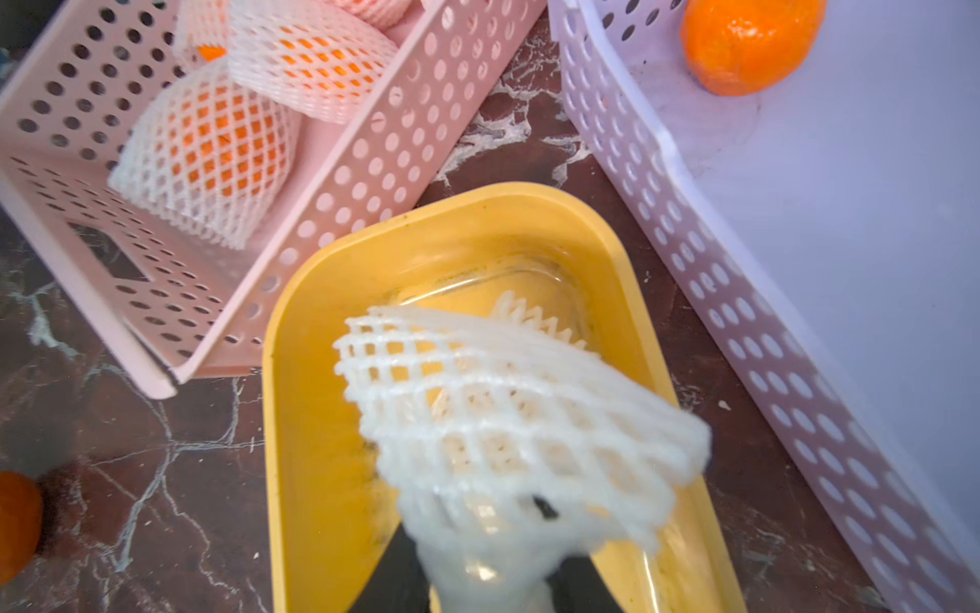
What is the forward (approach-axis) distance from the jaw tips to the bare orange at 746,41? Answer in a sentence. The approach-axis offset between the TCP and the bare orange at 746,41 is 5.3 in.
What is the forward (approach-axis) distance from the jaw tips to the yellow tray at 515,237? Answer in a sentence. The approach-axis offset between the TCP and the yellow tray at 515,237 is 4.5 in.
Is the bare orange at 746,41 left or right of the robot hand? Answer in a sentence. With the gripper as reference, the bare orange at 746,41 sits to the right.
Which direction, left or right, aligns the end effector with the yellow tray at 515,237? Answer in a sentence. To grasp the yellow tray at 515,237, the jaws have to slide right.
